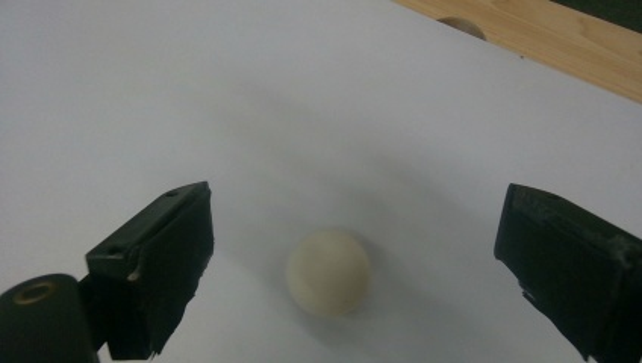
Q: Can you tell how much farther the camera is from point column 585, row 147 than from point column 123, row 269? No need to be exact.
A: About 6 inches.
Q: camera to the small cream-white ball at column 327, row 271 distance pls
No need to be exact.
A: About 7 inches.
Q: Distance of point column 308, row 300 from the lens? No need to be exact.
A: About 7 inches.
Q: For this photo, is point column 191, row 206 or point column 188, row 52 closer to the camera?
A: Point column 191, row 206.
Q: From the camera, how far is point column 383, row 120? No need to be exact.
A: About 8 inches.
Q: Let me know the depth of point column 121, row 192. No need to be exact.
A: About 8 inches.
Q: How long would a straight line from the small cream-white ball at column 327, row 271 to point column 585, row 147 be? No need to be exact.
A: About 7 inches.
